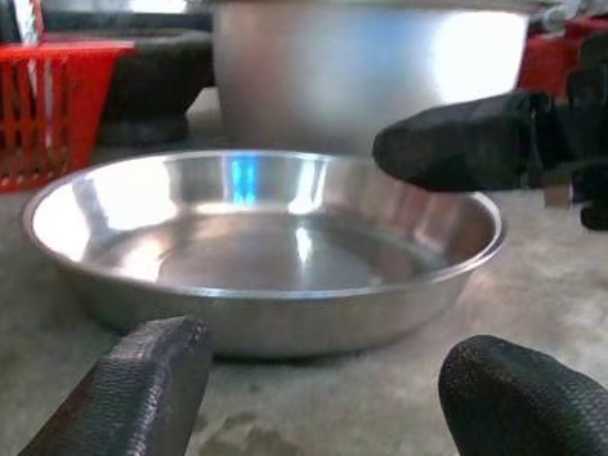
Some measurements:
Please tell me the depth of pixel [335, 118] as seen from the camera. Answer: approx. 36.9 cm
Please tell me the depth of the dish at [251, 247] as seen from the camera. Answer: approx. 29.0 cm
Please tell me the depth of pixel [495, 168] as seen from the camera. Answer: approx. 21.1 cm
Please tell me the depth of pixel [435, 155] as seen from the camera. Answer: approx. 22.5 cm
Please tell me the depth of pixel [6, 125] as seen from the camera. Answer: approx. 36.4 cm
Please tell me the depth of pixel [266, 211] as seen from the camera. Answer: approx. 32.7 cm
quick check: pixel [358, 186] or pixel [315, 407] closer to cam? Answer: pixel [315, 407]
